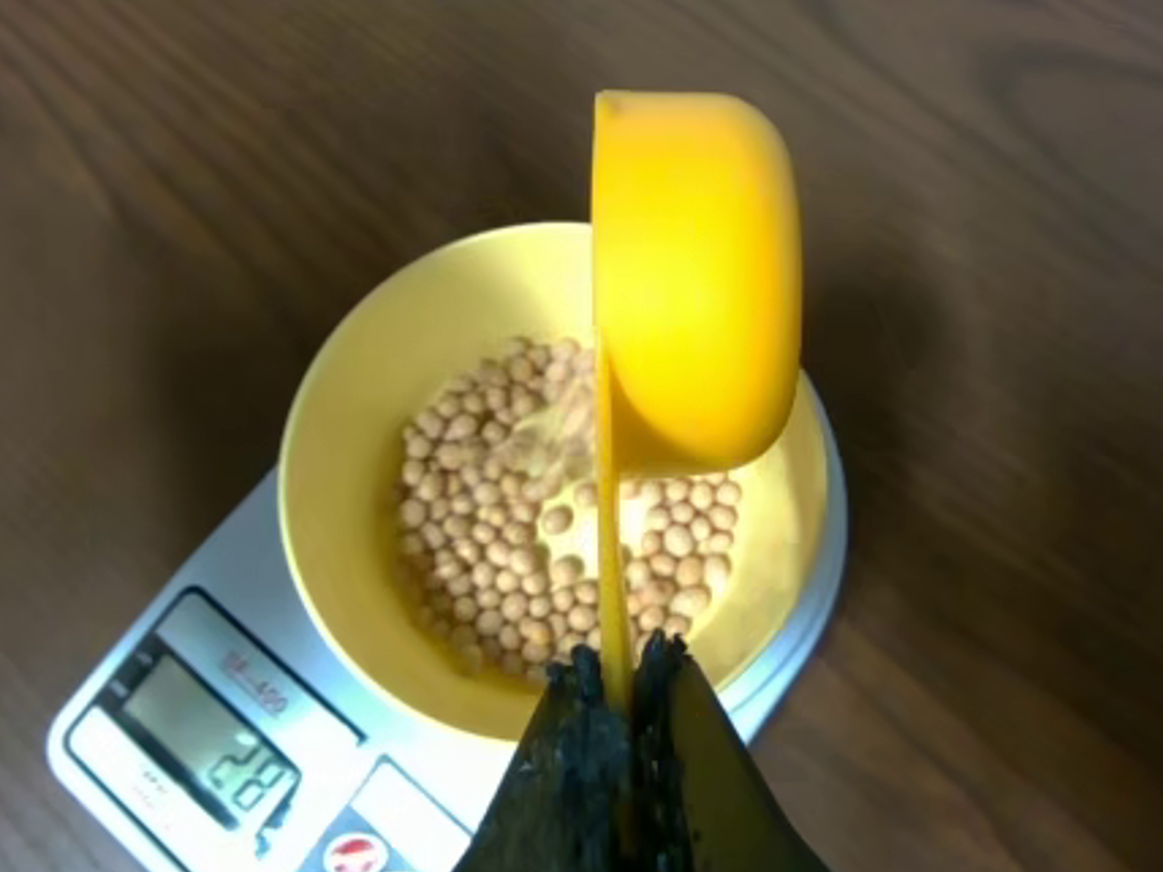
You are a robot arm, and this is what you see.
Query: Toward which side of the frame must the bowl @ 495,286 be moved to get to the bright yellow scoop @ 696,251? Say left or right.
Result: Right.
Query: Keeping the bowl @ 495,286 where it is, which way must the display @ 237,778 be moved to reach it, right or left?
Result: Right.
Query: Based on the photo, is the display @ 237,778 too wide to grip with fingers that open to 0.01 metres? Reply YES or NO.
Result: YES.
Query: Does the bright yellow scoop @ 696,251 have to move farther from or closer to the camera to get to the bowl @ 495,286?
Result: Farther.
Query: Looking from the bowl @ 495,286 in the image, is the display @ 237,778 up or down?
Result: Down.
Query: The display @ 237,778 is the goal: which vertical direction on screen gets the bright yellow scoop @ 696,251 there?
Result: Down.
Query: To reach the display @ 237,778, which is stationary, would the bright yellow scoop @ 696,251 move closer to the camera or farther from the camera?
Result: Farther.
